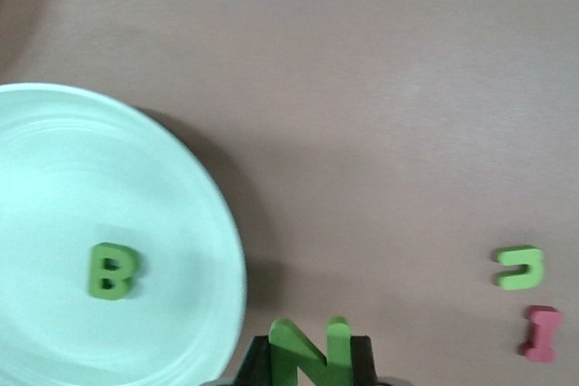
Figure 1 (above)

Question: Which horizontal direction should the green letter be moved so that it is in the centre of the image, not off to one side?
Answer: Right.

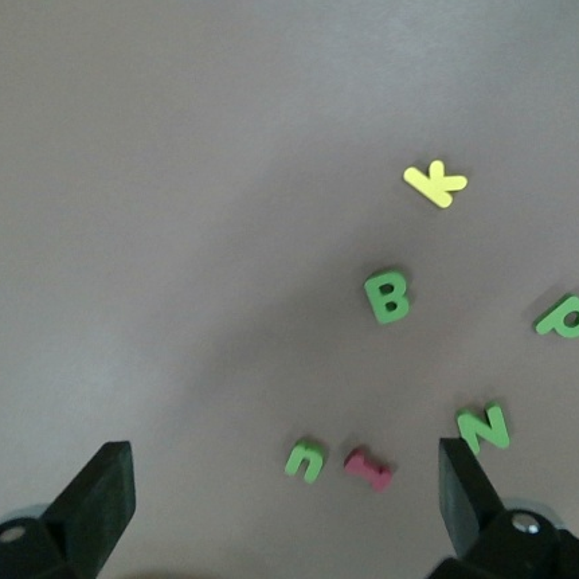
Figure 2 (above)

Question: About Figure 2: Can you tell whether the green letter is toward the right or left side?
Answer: Right.

